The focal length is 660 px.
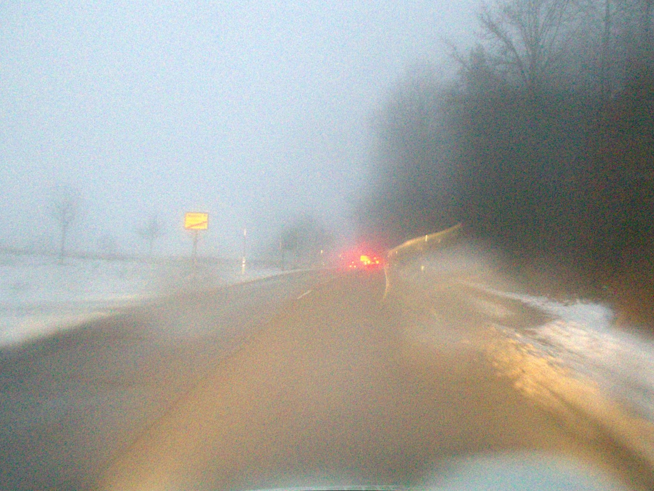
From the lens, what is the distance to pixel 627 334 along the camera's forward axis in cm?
1081

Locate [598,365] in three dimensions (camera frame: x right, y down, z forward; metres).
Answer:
(3.35, 1.41, 8.06)

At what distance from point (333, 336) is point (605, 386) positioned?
17.8 feet

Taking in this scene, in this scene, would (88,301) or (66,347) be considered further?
(88,301)

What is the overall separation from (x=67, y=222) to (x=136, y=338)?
2210 cm

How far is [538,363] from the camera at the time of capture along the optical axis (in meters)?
7.53

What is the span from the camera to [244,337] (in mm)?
10835

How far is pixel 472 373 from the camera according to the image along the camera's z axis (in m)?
7.85

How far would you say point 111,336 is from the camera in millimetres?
10729

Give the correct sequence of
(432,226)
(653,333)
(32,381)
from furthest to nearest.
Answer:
1. (432,226)
2. (653,333)
3. (32,381)

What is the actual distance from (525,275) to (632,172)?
18.7 ft

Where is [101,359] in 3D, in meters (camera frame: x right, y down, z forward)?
(-2.91, 1.41, 8.62)

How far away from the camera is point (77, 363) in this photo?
8371mm

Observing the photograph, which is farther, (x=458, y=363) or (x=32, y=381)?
(x=458, y=363)

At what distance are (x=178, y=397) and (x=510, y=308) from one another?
11426 mm

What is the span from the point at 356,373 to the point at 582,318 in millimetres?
6844

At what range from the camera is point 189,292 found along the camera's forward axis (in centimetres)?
2000

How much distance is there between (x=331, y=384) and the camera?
7.23 m

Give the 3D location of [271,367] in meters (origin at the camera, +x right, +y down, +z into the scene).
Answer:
(-0.69, 1.44, 8.23)

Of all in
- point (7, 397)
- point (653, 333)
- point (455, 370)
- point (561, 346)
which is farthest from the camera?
point (653, 333)

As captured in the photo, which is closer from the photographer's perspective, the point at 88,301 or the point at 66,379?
the point at 66,379

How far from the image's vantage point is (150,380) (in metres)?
7.30

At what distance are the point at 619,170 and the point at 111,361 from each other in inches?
689
